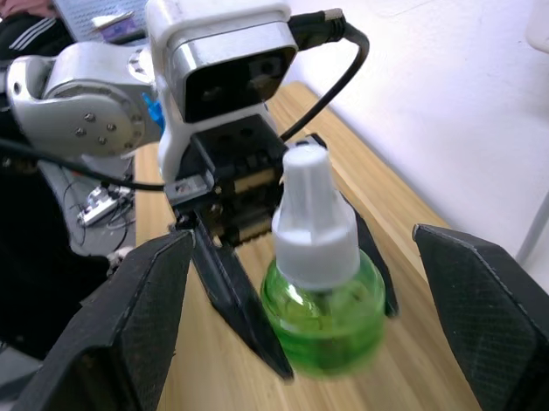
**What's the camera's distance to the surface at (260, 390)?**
approx. 231 millimetres

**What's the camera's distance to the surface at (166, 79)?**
approx. 126 millimetres

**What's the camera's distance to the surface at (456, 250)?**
approx. 81 millimetres

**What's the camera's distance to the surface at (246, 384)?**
approx. 236 millimetres

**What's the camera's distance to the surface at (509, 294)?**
approx. 64 millimetres

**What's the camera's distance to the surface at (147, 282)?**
approx. 70 millimetres

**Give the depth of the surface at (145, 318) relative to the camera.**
approx. 68 millimetres

